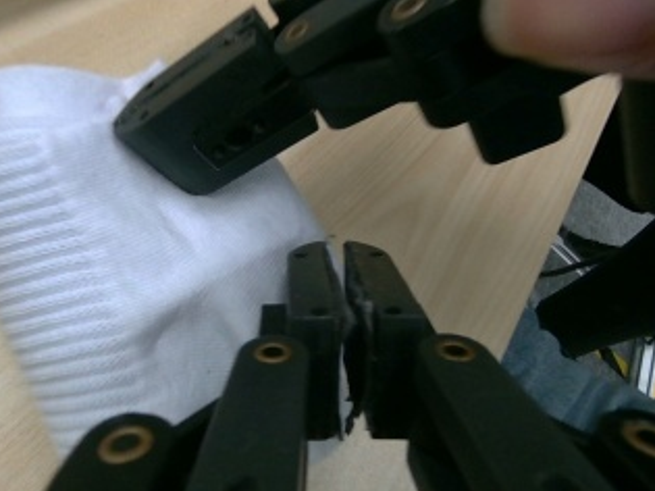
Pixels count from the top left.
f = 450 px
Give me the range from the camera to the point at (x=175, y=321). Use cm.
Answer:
Depth: 7.8 cm.
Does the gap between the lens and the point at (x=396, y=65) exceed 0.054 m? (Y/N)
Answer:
Y
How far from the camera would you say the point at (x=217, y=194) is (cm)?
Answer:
10.3 cm or so.
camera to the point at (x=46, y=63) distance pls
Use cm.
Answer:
13.6 cm or so.
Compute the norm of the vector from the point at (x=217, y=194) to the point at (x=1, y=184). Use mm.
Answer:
The distance is about 44 mm.
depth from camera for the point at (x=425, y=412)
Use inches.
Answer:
That's 2.8 in.
